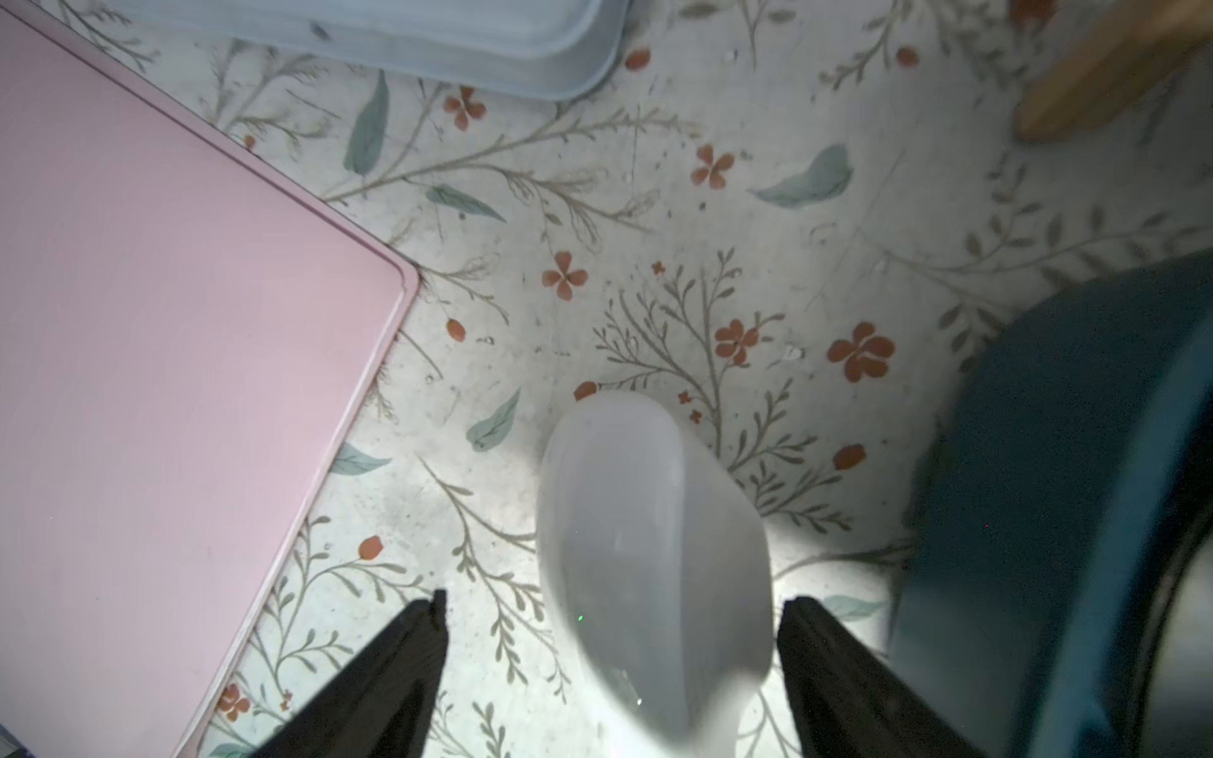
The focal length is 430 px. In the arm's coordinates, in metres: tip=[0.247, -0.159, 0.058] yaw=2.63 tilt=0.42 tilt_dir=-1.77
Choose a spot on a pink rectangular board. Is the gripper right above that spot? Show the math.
Pink rectangular board: at (204, 306)
Spot straight below the gripper: (625, 529)
Offset right in the image ≈ -0.161 m
Offset up in the image ≈ 0.072 m
Image right, in the arm's axes = (cos(yaw), sin(yaw)) = (cos(2.63), sin(2.63)) = (-0.872, 0.490)
Image up, in the arm's axes = (-sin(yaw), cos(yaw)) = (-0.490, -0.872)
Move = offset right × image right + offset up × image up = -0.161 × (-0.872, 0.490) + 0.072 × (-0.490, -0.872) = (0.105, -0.142) m
Target = tip + move = (0.247, -0.159) + (0.105, -0.142) = (0.352, -0.301) m
Distance to move = √(0.105² + (-0.142)²) = 0.177 m
Lined up (within 0.02 m)? 0.177 ≥ 0.02, so no
